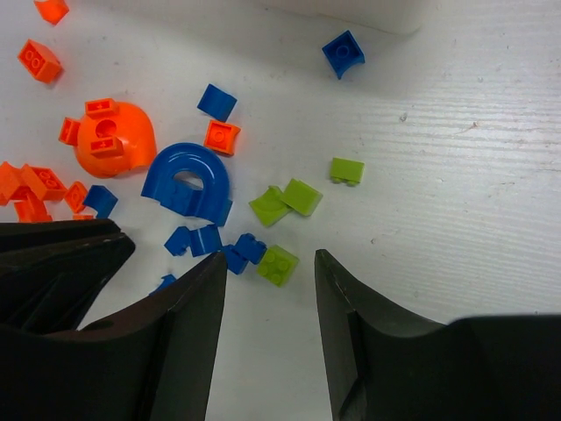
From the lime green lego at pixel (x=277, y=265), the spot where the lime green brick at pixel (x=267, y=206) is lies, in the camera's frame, 1 cm left, 3 cm up and 0 cm forward.
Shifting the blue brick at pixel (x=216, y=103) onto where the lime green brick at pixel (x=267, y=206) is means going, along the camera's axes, 3 cm right, 6 cm down and 1 cm back.
